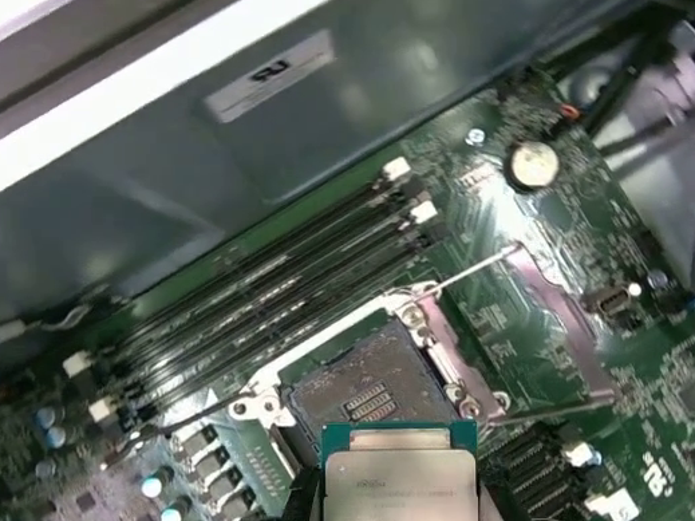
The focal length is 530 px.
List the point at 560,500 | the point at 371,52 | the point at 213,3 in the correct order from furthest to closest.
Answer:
the point at 560,500
the point at 371,52
the point at 213,3

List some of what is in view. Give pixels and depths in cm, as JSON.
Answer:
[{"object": "open socket", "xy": [375, 399], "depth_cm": 22.1}, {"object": "motherboard", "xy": [532, 299], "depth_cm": 22.6}]

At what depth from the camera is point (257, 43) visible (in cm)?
8.1

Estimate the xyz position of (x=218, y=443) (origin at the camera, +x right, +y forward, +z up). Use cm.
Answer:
(-5.4, 22.2, -7.7)

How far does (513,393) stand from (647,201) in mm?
111

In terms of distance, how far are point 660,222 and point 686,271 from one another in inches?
1.00

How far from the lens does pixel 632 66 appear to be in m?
0.24

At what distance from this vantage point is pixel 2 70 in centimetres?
7.7

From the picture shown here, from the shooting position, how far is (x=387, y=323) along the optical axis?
0.22 meters

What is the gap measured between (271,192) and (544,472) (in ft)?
0.53

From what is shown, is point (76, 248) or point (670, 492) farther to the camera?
point (670, 492)

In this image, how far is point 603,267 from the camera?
0.744 ft

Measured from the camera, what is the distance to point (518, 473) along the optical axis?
0.22 m

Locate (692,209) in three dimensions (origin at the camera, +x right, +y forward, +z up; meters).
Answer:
(0.163, 0.242, 0.024)

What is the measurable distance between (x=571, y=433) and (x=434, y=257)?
9.0 cm

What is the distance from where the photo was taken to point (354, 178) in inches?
8.97

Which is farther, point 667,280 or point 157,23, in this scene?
point 667,280

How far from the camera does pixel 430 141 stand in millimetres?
232
